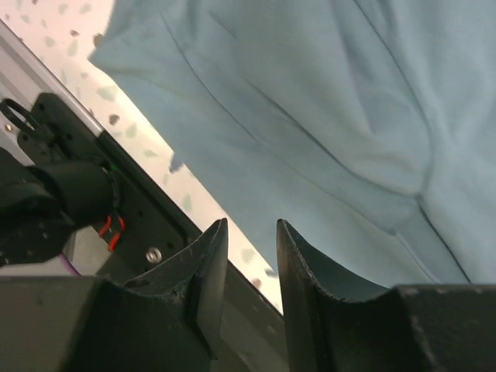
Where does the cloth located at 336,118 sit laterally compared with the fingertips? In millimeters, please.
Right: 61 mm.
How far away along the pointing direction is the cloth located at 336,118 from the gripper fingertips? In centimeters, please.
10.0 cm.
